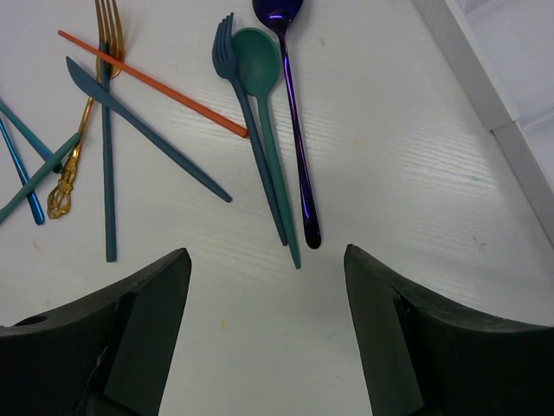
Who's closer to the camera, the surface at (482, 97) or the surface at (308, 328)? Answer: surface at (482, 97)
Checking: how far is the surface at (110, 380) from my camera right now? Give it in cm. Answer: 7.9
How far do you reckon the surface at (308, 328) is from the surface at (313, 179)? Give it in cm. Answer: 11.3
